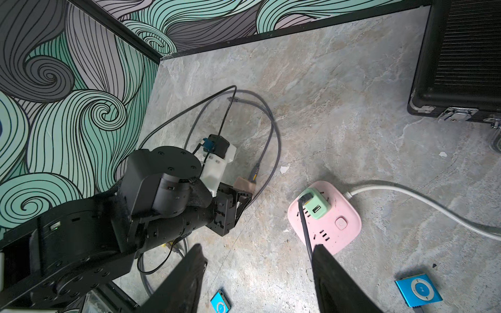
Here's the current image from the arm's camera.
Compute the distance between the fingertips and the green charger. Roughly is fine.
The gap is 183 mm.
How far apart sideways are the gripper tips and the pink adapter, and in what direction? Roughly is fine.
It's 121 mm to the right.
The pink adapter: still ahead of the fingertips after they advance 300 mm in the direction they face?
No
